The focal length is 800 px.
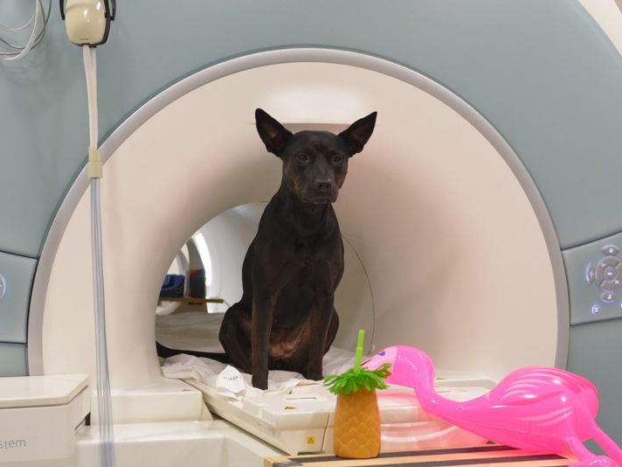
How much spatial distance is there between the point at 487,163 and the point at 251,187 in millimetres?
622

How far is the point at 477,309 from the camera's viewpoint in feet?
6.06

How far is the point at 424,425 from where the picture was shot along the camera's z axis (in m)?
1.42

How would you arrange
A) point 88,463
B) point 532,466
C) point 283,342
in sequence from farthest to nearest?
point 283,342 → point 88,463 → point 532,466

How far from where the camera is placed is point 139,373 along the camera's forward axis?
5.46ft

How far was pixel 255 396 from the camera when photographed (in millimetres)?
1583

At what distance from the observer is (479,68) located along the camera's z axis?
5.72 ft

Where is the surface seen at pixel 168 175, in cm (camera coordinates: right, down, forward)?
(-29, -12, 164)

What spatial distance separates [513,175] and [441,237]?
0.78 feet

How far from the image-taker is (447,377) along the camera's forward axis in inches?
70.4

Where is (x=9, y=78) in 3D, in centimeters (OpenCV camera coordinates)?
(-58, -30, 153)

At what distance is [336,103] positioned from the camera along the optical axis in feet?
5.62

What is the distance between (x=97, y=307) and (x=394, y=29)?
0.84 meters

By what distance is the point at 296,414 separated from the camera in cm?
132

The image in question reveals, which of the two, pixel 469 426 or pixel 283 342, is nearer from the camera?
pixel 469 426

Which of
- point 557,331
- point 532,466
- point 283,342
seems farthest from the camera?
point 283,342

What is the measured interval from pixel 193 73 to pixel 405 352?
691mm

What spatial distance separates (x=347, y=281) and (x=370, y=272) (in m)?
0.25

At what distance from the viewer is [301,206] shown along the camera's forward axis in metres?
1.79

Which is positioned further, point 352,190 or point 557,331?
point 352,190

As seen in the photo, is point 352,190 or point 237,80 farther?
point 352,190

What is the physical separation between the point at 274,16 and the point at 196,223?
1.68 ft

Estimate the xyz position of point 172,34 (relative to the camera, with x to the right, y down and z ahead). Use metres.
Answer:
(-0.28, -0.40, 1.60)
